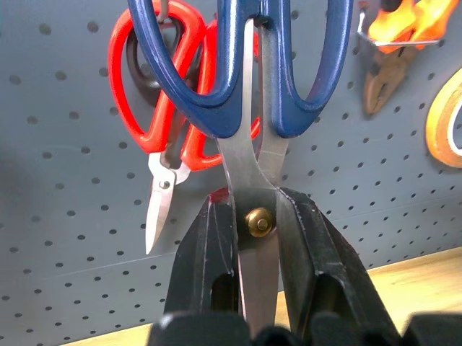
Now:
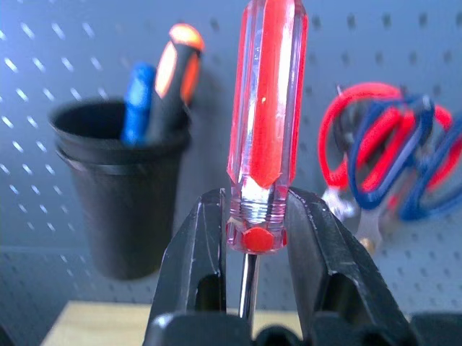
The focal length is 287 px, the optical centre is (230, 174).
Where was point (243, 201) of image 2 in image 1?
moved
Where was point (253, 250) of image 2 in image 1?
moved
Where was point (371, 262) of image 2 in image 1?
on the gripper
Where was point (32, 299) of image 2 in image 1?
out of view
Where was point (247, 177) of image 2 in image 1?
moved
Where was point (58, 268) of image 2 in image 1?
out of view
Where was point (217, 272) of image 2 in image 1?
on the gripper
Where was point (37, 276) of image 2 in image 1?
out of view
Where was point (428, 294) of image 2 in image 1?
hidden
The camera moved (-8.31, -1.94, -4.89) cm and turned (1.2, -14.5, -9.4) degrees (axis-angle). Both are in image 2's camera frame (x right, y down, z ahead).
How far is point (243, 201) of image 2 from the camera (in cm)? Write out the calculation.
In image 1: it moved, so can't triangulate
Depth by eye ~ 10.0 cm
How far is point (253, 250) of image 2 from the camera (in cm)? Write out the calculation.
In image 1: it moved, so can't triangulate
Depth by eye ~ 10.0 cm
